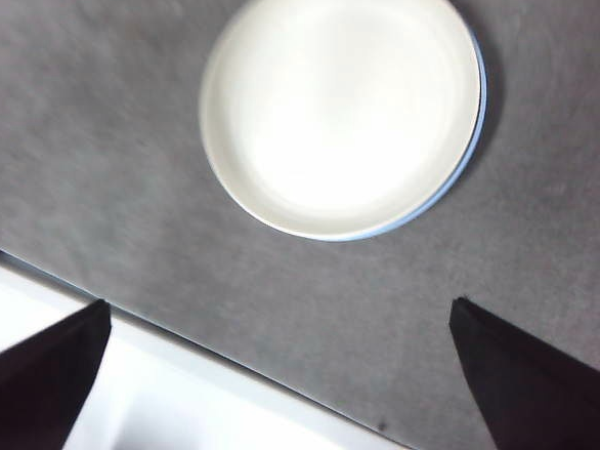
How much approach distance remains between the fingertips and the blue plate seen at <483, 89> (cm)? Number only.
20.6

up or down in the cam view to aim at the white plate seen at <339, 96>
up

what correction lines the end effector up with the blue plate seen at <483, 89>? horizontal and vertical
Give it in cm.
right 13.3, up 3.1

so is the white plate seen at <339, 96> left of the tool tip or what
No.

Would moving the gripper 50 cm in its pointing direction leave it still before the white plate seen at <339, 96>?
No.

